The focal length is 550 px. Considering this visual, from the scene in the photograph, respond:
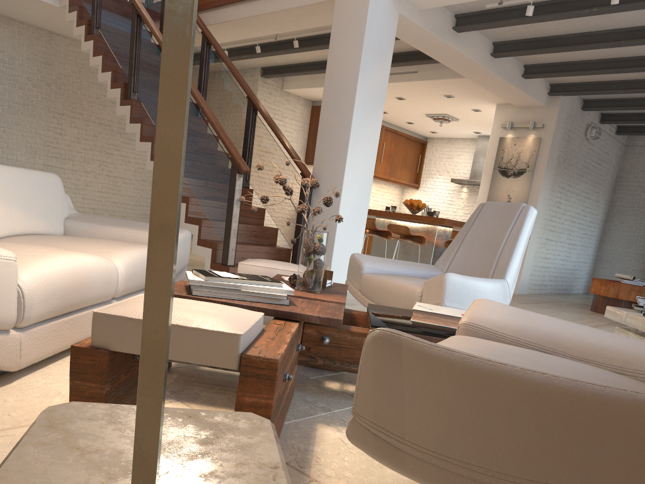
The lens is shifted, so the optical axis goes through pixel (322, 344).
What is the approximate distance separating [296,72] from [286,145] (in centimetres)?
384

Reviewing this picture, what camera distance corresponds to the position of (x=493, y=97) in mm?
8198

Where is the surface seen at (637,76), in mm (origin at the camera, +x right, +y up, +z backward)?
(4048, 3438, -7052)

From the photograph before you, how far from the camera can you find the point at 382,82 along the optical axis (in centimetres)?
540

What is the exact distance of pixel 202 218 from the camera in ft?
17.9

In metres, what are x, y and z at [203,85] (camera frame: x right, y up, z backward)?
(-1.44, 3.14, -6.65)

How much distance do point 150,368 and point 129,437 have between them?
18 cm

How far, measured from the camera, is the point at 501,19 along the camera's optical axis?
222 inches

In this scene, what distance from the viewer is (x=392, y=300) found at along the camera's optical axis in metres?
3.31

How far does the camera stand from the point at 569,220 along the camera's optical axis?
929 centimetres

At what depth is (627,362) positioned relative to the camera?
1.54 metres

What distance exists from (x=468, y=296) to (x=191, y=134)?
3.65 meters

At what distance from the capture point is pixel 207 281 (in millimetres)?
2001

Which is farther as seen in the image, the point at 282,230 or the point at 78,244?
the point at 282,230

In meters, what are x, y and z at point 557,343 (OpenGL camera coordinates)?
(0.71, 0.00, -1.66)

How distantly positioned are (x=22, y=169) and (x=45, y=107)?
6690 mm

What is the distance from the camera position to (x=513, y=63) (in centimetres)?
704

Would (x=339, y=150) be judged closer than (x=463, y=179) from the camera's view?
Yes

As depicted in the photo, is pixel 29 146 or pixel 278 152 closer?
pixel 278 152

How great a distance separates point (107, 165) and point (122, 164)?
275mm

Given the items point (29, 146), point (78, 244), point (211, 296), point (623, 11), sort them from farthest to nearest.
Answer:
point (29, 146)
point (623, 11)
point (78, 244)
point (211, 296)

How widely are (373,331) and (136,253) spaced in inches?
83.0

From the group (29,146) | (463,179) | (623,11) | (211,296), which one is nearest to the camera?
(211,296)
